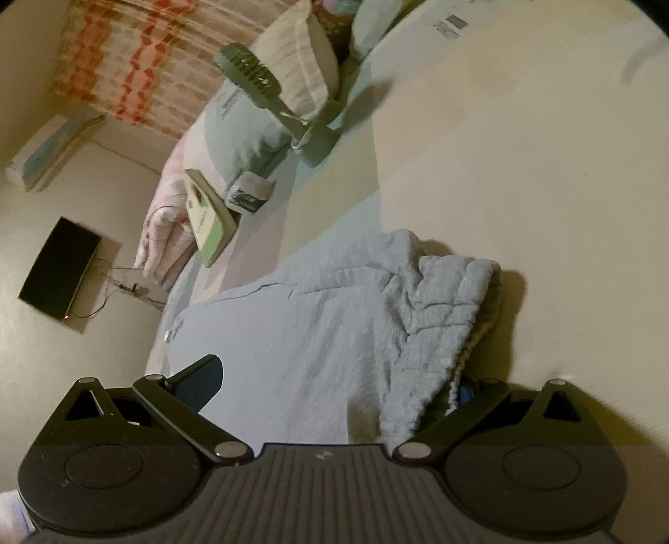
Comparing the point at (264, 47) with the point at (473, 233), the object at greater depth is the point at (264, 47).
Comparing the point at (398, 347) with the point at (427, 179), the object at greater depth is the point at (427, 179).
Comparing the point at (102, 244) with the point at (401, 362), the object at greater depth is the point at (102, 244).
The estimated depth of the point at (394, 190) from the camera is 0.225 m.
A straight line from the point at (401, 362) to the point at (102, 244) would be 2.486 m long.
Between the point at (394, 190) and the point at (398, 347), the distance is 0.130 m.
The Euclidean distance from the point at (427, 179) to the point at (264, 47) measures 0.510 m.
